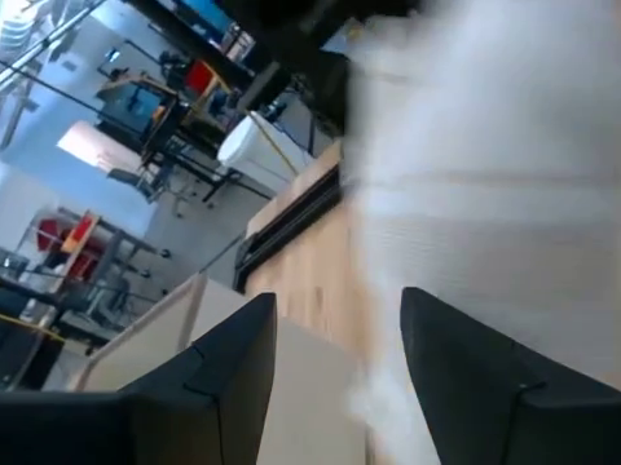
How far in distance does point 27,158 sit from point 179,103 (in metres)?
1.830

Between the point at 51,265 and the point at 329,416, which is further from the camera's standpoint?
the point at 51,265

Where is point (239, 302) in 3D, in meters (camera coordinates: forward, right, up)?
(0.370, -0.063, -0.063)

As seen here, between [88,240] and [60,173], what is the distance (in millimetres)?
803

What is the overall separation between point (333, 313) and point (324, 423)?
182 millimetres

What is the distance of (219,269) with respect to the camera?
10.969ft

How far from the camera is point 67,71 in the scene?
4.191m

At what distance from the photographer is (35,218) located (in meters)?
4.251

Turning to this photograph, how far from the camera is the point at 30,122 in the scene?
4243mm

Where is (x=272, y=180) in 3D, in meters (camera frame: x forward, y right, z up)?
(2.656, -0.242, 0.331)

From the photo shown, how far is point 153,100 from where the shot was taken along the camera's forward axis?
3.921m

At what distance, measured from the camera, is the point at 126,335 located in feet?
1.579

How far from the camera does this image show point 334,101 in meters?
0.551

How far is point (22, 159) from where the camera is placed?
13.868 ft

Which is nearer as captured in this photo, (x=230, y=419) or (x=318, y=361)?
(x=230, y=419)

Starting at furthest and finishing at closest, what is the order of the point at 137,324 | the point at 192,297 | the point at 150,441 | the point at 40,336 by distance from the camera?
the point at 40,336 > the point at 137,324 > the point at 192,297 > the point at 150,441

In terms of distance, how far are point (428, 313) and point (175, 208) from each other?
16.609ft
